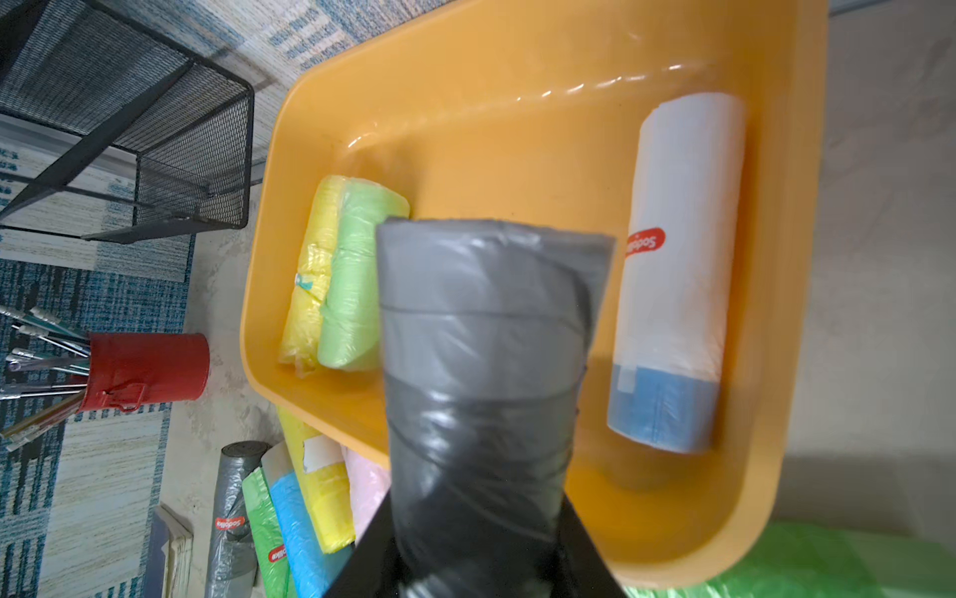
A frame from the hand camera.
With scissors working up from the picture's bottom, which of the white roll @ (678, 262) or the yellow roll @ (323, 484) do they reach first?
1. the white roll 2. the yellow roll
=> 2
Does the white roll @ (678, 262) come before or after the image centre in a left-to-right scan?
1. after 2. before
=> 1
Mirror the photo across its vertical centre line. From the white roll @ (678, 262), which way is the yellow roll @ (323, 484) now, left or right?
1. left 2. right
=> 2
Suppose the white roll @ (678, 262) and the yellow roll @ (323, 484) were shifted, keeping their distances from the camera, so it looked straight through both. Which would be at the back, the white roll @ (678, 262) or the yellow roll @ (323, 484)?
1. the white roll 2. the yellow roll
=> 2
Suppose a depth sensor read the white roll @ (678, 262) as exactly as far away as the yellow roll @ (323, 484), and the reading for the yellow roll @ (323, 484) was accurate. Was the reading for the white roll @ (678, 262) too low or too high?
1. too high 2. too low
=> 1
